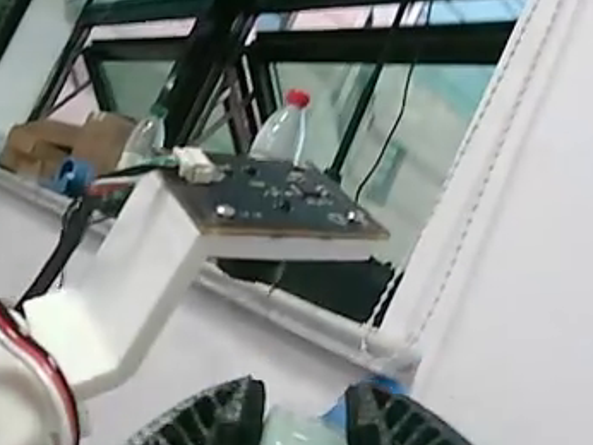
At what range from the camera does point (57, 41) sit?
241.8 cm

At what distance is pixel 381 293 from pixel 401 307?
0.06m

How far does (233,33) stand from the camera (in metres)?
1.68

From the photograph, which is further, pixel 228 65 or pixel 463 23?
pixel 228 65

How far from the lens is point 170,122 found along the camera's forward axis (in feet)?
5.34

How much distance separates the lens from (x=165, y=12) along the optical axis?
2047 millimetres

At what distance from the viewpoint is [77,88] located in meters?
2.44

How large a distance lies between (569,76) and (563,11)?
0.08 m

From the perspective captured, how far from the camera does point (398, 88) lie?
1099mm

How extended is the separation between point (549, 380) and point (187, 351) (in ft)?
1.65

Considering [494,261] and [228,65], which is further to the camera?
[228,65]

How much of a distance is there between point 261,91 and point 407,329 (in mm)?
959

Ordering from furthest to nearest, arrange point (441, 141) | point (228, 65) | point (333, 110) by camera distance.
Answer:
point (228, 65) → point (333, 110) → point (441, 141)

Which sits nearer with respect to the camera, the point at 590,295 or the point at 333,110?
the point at 590,295

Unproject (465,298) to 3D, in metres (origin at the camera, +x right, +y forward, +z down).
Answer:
(0.152, 0.687, 0.069)

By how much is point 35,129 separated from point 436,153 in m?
1.13

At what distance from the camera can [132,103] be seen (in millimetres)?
2084

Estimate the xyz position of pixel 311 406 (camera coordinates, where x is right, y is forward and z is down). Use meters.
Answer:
(0.014, 0.766, 0.184)

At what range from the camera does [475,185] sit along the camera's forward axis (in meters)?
0.72

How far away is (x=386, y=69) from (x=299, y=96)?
0.17 m

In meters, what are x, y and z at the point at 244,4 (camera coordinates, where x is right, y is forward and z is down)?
(-0.111, 1.695, -0.471)

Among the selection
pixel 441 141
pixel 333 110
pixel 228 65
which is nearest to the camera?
pixel 441 141

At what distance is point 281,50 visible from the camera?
1.45 metres
